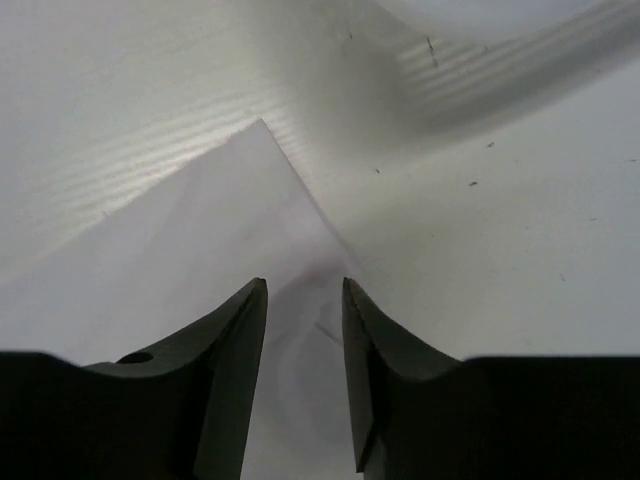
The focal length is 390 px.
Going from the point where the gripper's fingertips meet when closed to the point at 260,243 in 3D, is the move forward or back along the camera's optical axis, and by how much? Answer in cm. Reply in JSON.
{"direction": "forward", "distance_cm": 3.9}

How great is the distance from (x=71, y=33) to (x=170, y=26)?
1.67 inches

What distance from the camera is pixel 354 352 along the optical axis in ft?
0.350

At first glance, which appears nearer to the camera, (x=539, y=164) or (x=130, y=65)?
(x=130, y=65)

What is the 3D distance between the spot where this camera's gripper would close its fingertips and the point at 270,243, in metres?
0.047

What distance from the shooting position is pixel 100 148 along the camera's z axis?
176mm

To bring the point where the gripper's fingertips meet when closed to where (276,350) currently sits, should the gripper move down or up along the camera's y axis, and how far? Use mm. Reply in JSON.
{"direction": "down", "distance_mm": 35}

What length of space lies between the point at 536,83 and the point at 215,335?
0.204 meters

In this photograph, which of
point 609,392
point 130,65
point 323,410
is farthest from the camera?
point 323,410

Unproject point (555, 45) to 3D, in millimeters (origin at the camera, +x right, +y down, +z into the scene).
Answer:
(121, -103, 200)

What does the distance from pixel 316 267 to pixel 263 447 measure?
0.096m

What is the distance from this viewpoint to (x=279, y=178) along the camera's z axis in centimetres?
18.7

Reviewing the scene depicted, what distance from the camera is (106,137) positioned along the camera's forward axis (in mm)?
176

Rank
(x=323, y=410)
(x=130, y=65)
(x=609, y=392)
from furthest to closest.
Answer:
(x=323, y=410) → (x=130, y=65) → (x=609, y=392)

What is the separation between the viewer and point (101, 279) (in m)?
0.181

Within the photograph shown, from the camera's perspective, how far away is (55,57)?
0.559 feet

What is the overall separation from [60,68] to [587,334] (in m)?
0.297

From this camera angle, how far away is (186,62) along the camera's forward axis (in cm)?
17.8

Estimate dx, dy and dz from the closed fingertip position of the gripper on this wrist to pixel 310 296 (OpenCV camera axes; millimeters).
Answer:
(1, 8, 45)

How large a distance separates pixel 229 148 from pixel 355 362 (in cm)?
12.2

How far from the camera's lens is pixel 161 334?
18.6 cm

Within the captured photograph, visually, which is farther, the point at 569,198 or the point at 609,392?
the point at 569,198

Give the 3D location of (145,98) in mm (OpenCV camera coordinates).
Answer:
(-79, -67, 177)

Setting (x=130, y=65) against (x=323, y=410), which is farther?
(x=323, y=410)

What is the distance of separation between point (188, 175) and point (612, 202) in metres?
0.223

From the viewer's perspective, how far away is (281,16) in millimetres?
181

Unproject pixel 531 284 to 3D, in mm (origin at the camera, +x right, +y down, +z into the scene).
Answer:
(114, 21, 209)
